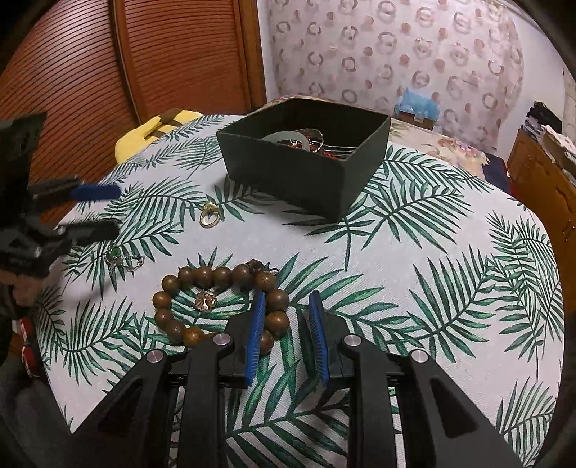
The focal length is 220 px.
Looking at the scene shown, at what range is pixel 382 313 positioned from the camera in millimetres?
123

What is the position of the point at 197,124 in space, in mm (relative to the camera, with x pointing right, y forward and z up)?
(-182, 379, 242)

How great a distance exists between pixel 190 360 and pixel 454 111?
216.3 centimetres

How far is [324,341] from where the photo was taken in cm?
8.0

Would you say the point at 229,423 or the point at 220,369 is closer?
the point at 220,369

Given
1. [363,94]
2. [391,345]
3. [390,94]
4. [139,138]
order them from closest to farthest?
[391,345], [139,138], [390,94], [363,94]

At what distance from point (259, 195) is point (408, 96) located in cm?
196.4

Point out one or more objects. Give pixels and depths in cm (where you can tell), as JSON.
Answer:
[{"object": "dark open box", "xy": [306, 180], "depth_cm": 15.9}, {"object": "small gold charm", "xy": [206, 301], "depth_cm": 13.5}, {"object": "leaf-print cloth", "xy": [414, 259], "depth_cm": 14.4}, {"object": "gold ring", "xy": [210, 216]}, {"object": "green stone", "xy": [115, 252], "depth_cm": 17.4}]

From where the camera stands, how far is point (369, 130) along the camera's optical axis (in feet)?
0.686

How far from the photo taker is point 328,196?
0.157m

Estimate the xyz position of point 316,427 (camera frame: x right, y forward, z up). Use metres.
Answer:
(0.016, 0.085, -0.096)

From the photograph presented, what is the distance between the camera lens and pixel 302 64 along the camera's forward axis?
1596mm

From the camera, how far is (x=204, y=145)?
297mm

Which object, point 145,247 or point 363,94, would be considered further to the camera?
point 363,94

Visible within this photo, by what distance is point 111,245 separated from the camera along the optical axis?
181 mm

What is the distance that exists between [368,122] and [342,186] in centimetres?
12.3

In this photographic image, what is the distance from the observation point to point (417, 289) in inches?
5.11

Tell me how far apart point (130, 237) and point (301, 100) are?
251mm
